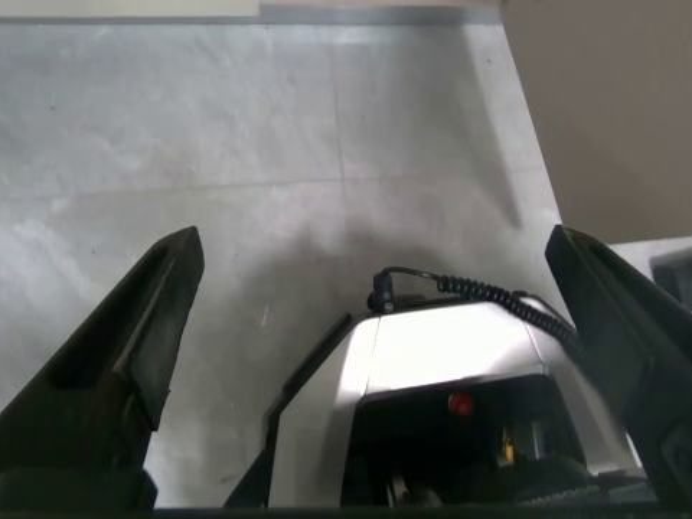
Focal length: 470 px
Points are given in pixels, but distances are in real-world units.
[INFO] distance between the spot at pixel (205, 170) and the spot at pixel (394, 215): 0.320 m
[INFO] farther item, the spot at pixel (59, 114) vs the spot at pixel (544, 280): The spot at pixel (544, 280)
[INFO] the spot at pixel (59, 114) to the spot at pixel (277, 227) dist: 0.370 m
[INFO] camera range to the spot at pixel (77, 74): 0.715 m
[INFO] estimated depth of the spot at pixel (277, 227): 0.771 m
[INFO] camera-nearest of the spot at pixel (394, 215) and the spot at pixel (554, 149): The spot at pixel (554, 149)
